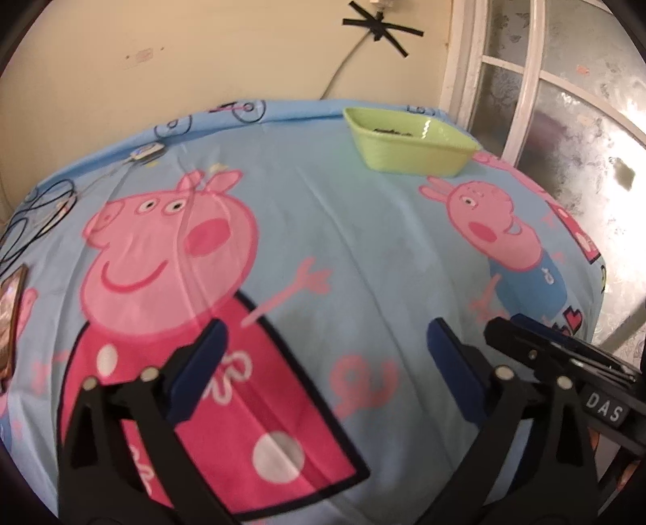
Query: Tell me the distance between the camera and the spot at 378,305. (Unit: inches) Format: JSON
Result: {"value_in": 6.1}
Query: Is it the spot at 334,51 or the spot at 464,301 that's farther from the camera? Format: JSON
Result: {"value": "spot at 334,51"}
Query: Quick sanity check: the spot at 357,253 more than 20in out from the camera? Format: JSON
Result: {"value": false}
Query: Taking depth into account, what's the distance between the spot at 357,253 and the spot at 464,301, in inches? Format: JSON
Result: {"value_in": 3.5}
Query: Depth-wise, which is further back, the spot at 271,102 or the spot at 376,237? Format: JSON
Result: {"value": "spot at 271,102"}
